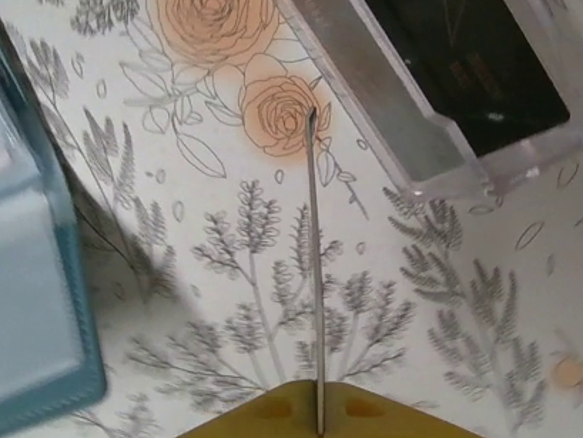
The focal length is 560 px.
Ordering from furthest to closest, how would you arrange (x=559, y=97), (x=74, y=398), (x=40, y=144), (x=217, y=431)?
(x=40, y=144), (x=74, y=398), (x=559, y=97), (x=217, y=431)

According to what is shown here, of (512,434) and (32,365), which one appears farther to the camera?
(512,434)

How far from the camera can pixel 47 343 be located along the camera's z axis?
0.586ft

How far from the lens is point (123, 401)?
211 mm

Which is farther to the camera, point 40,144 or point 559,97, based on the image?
point 40,144

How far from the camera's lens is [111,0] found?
0.179m

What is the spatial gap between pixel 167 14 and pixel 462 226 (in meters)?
0.121

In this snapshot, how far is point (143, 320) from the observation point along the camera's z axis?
0.204 metres

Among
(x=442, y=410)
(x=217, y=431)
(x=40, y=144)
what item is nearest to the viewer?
(x=217, y=431)

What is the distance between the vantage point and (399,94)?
17.1cm

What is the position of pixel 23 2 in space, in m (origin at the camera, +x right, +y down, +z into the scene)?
(-0.087, -0.070, 0.180)

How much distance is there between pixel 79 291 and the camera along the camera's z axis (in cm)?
17.8

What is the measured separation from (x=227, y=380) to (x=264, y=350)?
0.060ft

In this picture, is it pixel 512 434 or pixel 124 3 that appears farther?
pixel 512 434

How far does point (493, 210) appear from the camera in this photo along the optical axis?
0.189 m

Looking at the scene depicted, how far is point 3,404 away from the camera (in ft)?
0.560

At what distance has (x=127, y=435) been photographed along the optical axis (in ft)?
0.704

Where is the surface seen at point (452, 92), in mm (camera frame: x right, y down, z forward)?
(45, -35, 152)

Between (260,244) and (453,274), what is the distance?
6.9 cm

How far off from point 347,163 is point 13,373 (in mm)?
125

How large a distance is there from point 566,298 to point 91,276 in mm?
170

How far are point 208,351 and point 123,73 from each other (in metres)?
0.102

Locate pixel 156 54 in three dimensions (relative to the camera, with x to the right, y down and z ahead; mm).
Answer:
(-44, -54, 182)
